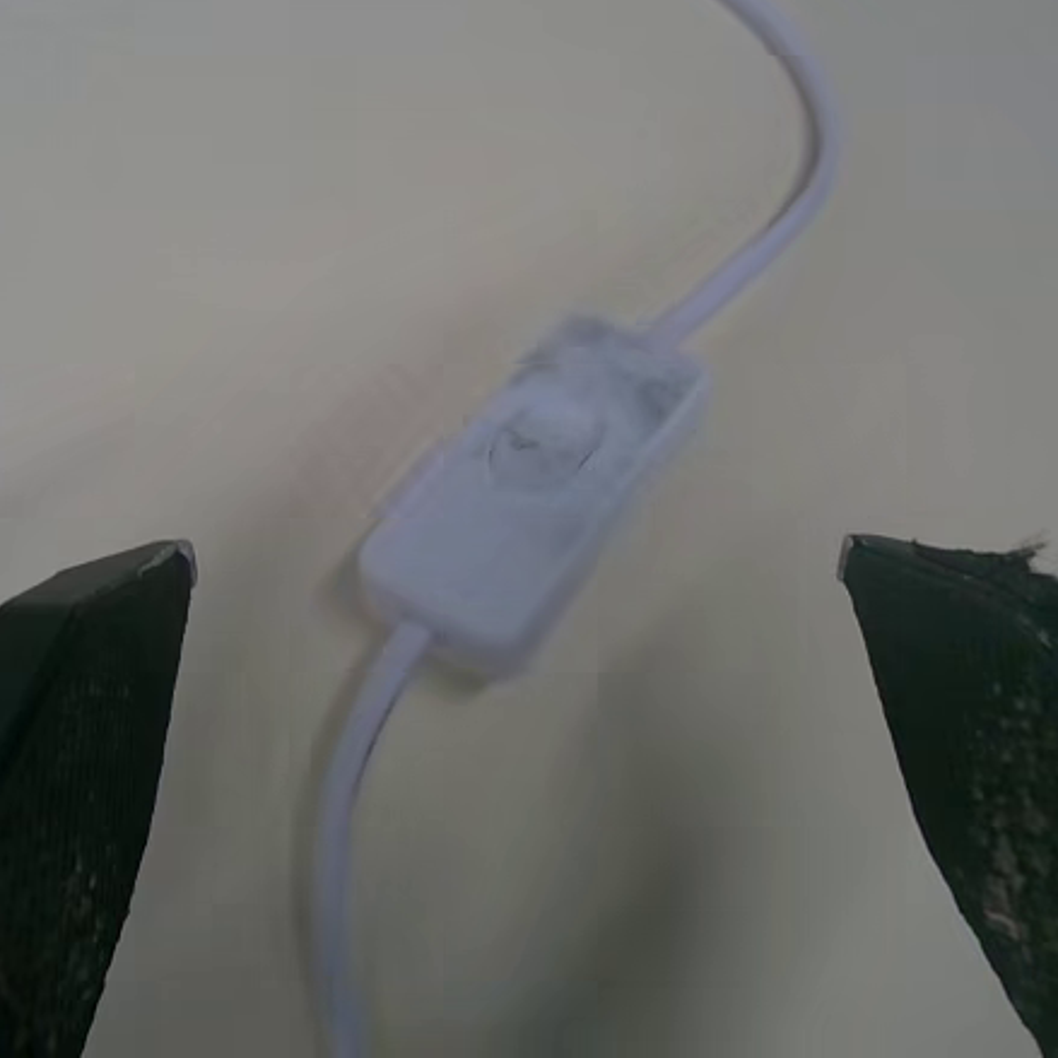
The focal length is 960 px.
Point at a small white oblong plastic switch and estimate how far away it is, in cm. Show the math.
Position in the image: (483, 550)
Opposite edges: (462, 432), (604, 535)
Span in the image = sqrt((604 - 462)^2 + (535 - 432)^2) = 175 px
Actual span ≈ 2.5 cm
Depth = focal length * actual span / span in the image = 960 * 2.5 / 175 = 13.7 cm
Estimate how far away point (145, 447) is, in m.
0.143
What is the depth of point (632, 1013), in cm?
11.5
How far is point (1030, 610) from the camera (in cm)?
7.2
